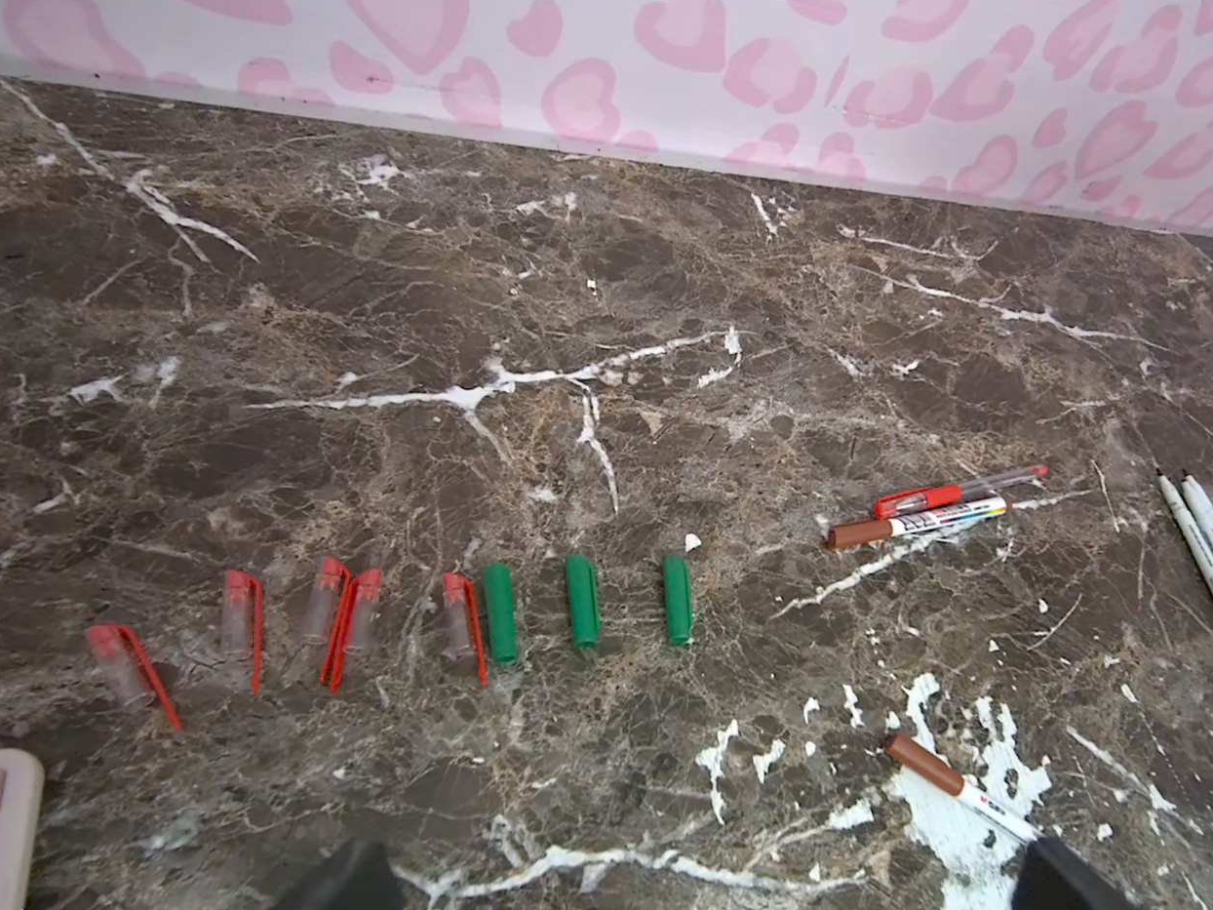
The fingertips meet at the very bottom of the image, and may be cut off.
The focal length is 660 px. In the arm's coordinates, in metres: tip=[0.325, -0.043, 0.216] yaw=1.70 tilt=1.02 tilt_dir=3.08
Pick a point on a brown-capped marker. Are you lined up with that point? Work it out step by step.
Brown-capped marker: pixel (920, 521)
Where the gripper would land if lowered vertically: (543, 898)
Error right in the picture ≈ 0.208 m
Error up in the picture ≈ 0.187 m
Picture right, in the arm's axes = (cos(yaw), sin(yaw)) = (cos(1.70), sin(1.70)) = (-0.129, 0.992)
Picture up, in the arm's axes = (-sin(yaw), cos(yaw)) = (-0.992, -0.129)
Move = error right · picture right + error up · picture up = 0.208 · (-0.129, 0.992) + 0.187 · (-0.992, -0.129) = (-0.212, 0.182) m
Target = tip + move = (0.325, -0.043) + (-0.212, 0.182) = (0.113, 0.139) m
Length of the move = √((-0.212)² + 0.182²) = 0.279 m
Lined up (within 0.02 m)? 0.279 ≥ 0.02, so no
